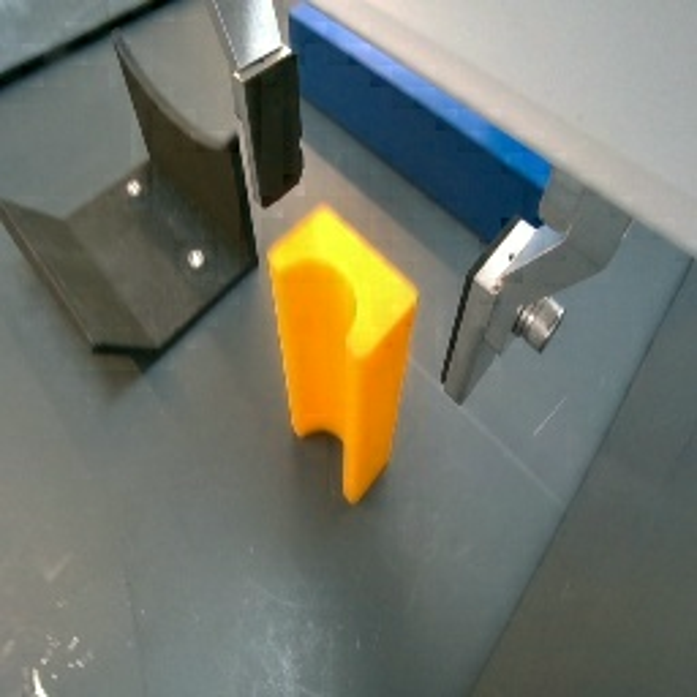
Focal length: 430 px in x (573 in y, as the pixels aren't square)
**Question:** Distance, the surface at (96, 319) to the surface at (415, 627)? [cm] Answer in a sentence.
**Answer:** The distance separating the surface at (96, 319) and the surface at (415, 627) is roughly 19.9 cm.

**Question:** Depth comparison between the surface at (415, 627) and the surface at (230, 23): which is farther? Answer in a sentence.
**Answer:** Of the surface at (415, 627) and the surface at (230, 23), the more distant from the viewpoint is the surface at (415, 627).

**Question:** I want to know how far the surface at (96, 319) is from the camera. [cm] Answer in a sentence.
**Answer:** From the lens, the surface at (96, 319) is about 22.7 cm away.

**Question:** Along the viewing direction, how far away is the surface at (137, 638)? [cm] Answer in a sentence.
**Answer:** From the viewpoint of this photo, the surface at (137, 638) is 18.7 cm away.

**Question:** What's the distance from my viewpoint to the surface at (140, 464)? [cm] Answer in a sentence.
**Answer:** The surface at (140, 464) has a depth from the camera of 22.2 cm.

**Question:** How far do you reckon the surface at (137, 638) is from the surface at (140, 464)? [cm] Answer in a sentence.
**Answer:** Taking depth into account, the surface at (137, 638) and the surface at (140, 464) are 6.4 cm apart.

